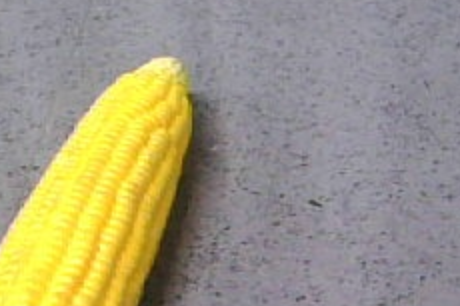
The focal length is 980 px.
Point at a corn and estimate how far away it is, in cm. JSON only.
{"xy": [55, 295], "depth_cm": 30.3}
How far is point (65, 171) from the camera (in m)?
0.348
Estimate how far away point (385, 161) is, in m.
0.419
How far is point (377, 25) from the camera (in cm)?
50.3
